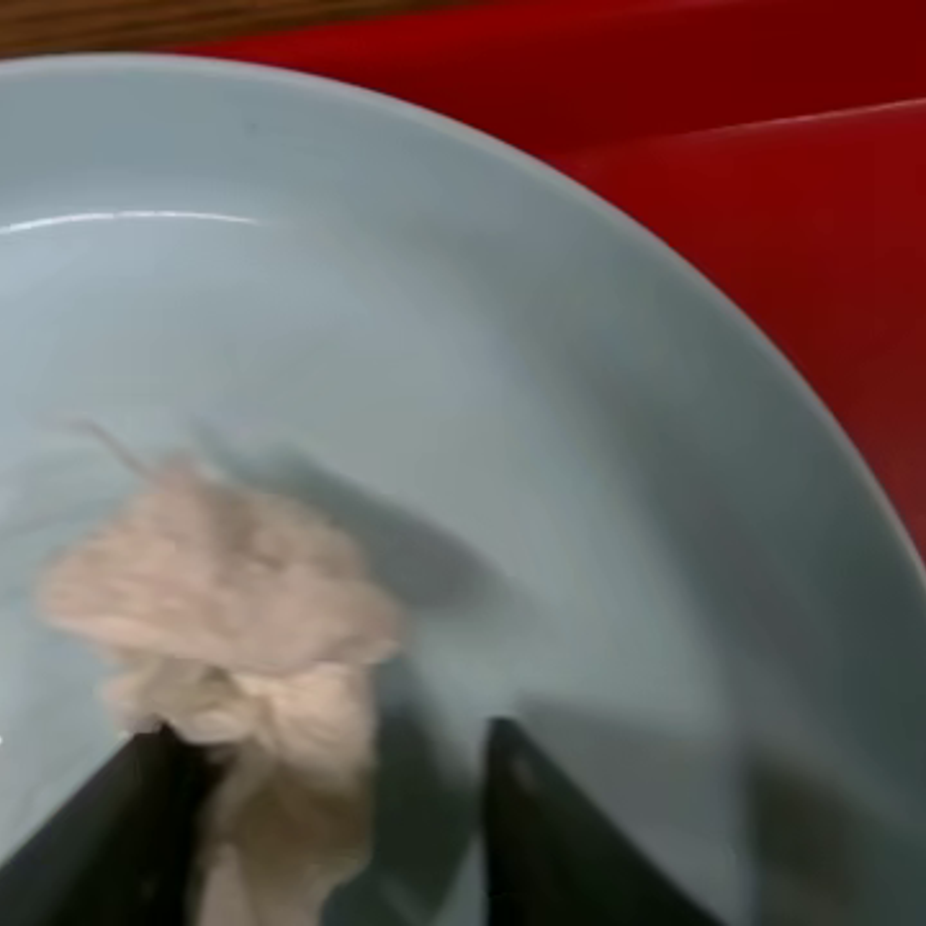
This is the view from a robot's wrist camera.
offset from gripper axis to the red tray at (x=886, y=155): right 7.9 centimeters / up 6.0 centimeters
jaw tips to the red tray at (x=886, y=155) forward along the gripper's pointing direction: 5.5 centimeters
